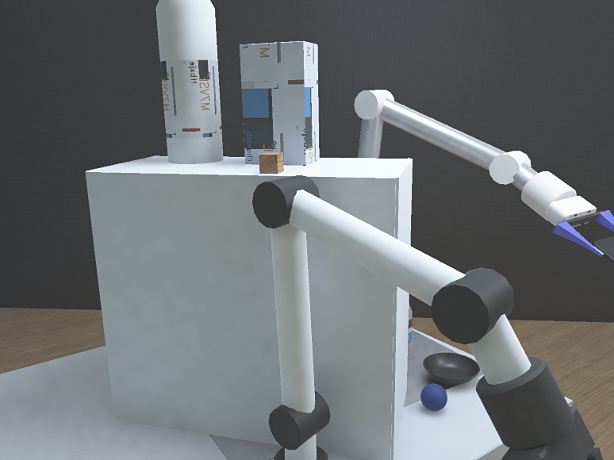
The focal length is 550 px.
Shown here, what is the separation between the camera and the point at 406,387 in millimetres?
949

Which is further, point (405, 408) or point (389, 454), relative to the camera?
point (405, 408)

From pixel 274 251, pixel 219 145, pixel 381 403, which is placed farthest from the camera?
pixel 219 145

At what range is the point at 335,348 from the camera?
2.461 ft

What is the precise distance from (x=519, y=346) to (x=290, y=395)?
0.306 m

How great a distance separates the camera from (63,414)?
0.906 m

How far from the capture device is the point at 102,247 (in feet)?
2.663

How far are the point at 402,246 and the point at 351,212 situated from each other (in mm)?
157

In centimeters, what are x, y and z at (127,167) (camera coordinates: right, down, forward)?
(-27.1, -9.4, 82.4)

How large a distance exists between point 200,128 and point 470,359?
630 mm

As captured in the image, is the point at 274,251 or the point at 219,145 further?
the point at 219,145

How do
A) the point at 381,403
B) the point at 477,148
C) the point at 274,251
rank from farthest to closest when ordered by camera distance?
the point at 477,148
the point at 381,403
the point at 274,251

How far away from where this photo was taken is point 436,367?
3.332ft

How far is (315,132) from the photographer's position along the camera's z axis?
0.835m

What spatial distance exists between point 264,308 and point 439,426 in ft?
1.121

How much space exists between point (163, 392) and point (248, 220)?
12.55 inches

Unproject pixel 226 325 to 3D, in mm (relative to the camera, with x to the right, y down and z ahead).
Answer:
(-116, 137, 787)

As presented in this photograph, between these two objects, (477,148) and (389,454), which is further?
(477,148)

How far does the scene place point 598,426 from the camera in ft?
7.701

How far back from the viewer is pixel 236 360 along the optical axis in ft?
2.616

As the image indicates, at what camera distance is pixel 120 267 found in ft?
2.664

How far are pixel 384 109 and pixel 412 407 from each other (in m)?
0.580

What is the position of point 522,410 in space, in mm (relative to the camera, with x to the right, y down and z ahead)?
(185, 155, 474)
